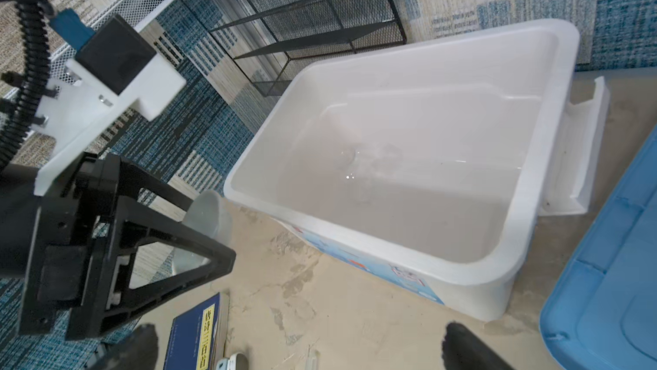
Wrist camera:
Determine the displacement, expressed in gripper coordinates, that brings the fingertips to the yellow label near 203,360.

Shift 5.7 inches to the left, 13.6 inches down and 8.7 inches forward.

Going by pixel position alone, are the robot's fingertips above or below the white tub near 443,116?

The robot's fingertips appear below the white tub near 443,116 in the image.

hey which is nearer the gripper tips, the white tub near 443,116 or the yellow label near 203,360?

Go with the white tub.

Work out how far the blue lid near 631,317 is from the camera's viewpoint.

Depth: 9.6 inches.

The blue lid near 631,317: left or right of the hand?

Right!

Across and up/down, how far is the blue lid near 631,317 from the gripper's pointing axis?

Aligning the claw with the blue lid near 631,317 in gripper coordinates takes 10.9 inches to the right and 4.7 inches down.

